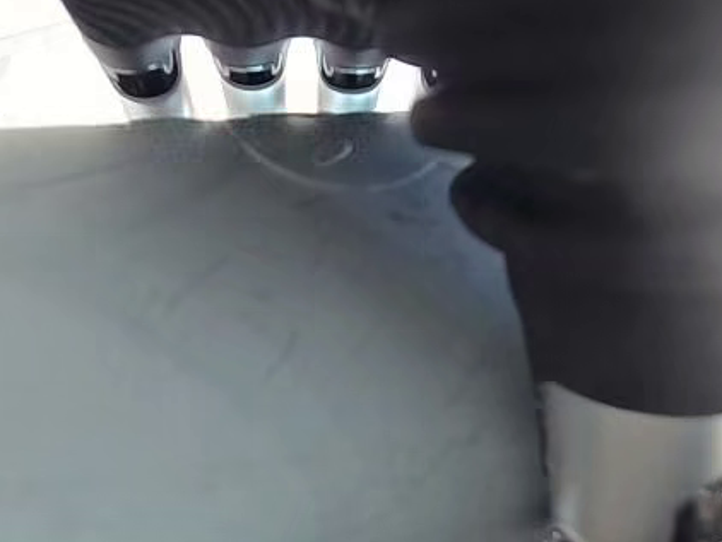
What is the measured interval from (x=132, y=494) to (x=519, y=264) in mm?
64

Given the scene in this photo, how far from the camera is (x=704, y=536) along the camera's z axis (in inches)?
2.79

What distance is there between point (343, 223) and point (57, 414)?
0.051m

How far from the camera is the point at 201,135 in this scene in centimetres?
8.8

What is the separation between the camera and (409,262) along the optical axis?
0.081 metres

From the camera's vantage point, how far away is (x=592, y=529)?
0.076m

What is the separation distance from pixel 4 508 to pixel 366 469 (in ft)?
0.174

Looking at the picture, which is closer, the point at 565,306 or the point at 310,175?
the point at 565,306

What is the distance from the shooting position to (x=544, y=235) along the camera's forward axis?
59 millimetres

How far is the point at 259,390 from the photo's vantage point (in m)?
0.074

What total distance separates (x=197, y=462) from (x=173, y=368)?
15 mm

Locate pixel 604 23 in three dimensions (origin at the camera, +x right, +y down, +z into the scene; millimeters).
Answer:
(21, -22, 46)

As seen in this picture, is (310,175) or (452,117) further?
(310,175)

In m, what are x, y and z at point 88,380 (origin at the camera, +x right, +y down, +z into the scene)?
(-0.039, 0.016, 0.072)

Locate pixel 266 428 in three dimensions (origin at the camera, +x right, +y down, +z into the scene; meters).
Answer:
(-0.014, 0.023, 0.075)

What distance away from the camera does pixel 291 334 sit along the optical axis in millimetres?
75

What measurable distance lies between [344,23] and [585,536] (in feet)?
0.283

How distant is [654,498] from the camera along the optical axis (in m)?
0.069

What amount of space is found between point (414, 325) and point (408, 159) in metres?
0.030

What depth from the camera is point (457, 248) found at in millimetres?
83
